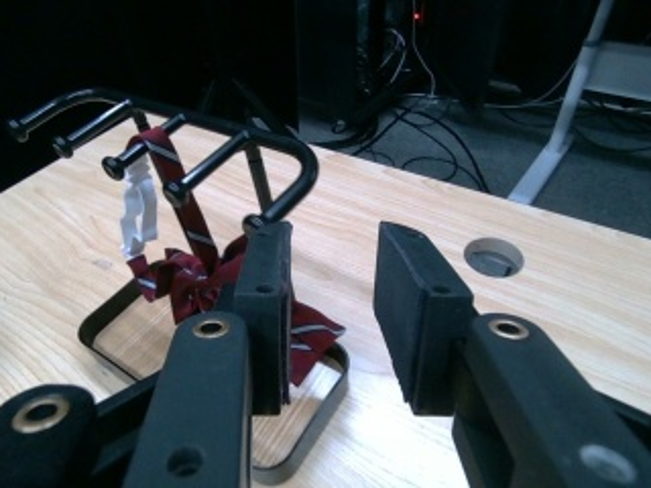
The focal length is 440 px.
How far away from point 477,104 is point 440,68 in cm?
36.3

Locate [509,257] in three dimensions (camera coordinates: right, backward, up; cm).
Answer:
(16.6, -41.2, -1.2)

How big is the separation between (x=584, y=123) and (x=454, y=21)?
65.3 centimetres

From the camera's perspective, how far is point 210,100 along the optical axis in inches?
60.24

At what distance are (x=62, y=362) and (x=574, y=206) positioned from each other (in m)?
1.48

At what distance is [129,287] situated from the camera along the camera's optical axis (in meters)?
0.36

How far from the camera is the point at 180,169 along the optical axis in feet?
0.75

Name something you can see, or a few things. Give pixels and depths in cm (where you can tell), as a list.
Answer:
- white strap (139, 208): 26.0 cm
- dark red striped bow tie (194, 275)
- wooden table (580, 306): 35.7 cm
- black rack (214, 159): 19.7 cm

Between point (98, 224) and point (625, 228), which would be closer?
point (98, 224)

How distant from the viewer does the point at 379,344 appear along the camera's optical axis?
1.117ft

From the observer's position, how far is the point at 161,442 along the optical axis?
0.05 m

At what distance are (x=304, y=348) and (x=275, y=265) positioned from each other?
8.16 inches

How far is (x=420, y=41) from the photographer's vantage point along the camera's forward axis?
6.031ft

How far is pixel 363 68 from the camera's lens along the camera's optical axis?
5.653ft

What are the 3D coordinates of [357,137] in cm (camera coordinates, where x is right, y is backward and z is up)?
(12.5, -179.2, 43.0)

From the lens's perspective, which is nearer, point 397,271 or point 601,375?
point 397,271

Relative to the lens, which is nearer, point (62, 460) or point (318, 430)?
point (62, 460)

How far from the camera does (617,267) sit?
0.38 metres
